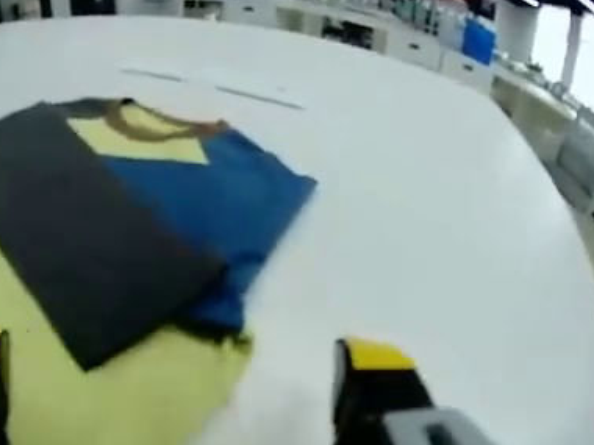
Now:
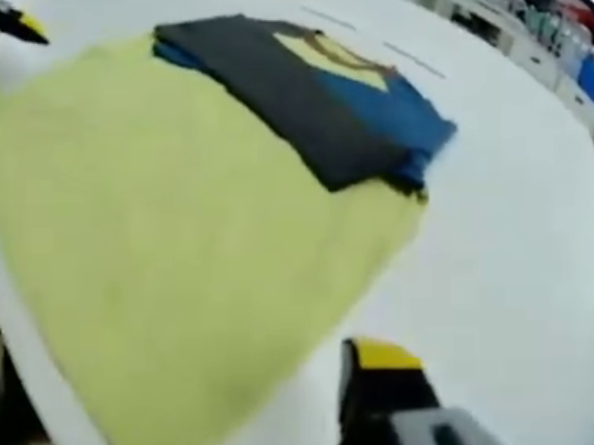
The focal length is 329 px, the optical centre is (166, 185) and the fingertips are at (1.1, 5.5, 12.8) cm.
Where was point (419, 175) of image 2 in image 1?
[236, 311]
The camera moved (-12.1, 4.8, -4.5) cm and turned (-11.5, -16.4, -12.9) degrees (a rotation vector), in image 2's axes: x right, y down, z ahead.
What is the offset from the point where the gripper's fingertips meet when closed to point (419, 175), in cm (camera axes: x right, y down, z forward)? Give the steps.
Same point in image 1: (236, 311)
Lens distortion: too large to triangulate
Depth by eye ≈ 19.3 cm
Right of the camera ≈ 18.9 cm
Down from the camera ≈ -0.8 cm
Offset = (right, down, depth) - fingertips = (18.9, -0.8, 19.3) - (1.1, 5.5, 12.8) = (17.8, -6.3, 6.5) cm
Is that point where the fingertips would close? no
